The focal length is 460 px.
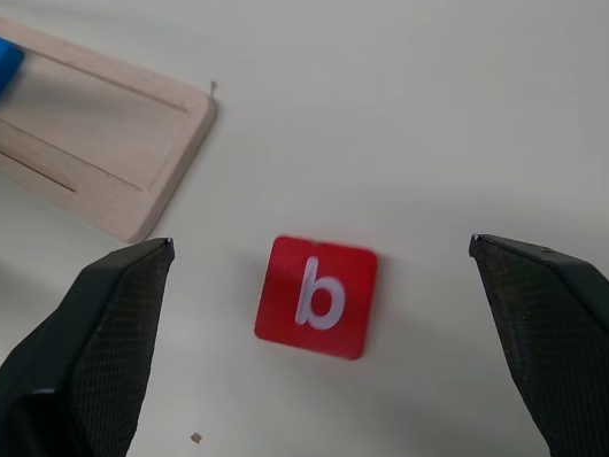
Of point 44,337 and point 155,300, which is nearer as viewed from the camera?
point 44,337

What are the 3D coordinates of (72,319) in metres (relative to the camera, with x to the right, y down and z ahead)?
(-0.033, 0.013, 0.064)

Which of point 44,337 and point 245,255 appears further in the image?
point 245,255

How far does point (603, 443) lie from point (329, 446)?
81 millimetres

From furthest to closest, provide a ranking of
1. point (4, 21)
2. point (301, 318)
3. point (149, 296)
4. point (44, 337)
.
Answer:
point (4, 21), point (301, 318), point (149, 296), point (44, 337)

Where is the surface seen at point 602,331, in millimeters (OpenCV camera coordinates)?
(42, 15, 67)

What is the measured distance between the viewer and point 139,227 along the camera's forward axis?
15.6 cm

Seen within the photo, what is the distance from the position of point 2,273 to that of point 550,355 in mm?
174

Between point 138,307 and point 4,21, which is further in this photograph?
point 4,21

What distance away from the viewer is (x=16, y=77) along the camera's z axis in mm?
185

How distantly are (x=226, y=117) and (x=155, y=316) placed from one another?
97 mm

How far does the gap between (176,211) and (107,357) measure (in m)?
0.099

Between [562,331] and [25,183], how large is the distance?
0.180m

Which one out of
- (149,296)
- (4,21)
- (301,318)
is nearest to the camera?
(149,296)

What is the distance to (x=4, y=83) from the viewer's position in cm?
18.2

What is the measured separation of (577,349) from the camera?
0.234ft

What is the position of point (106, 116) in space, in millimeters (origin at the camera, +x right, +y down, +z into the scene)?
(-78, -44, 172)

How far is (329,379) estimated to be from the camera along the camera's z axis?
0.137m

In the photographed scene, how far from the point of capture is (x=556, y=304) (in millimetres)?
76

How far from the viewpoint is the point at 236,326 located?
0.144 m

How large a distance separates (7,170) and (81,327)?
14.5 cm

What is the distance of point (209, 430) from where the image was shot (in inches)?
5.42

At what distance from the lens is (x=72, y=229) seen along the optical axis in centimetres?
16.2
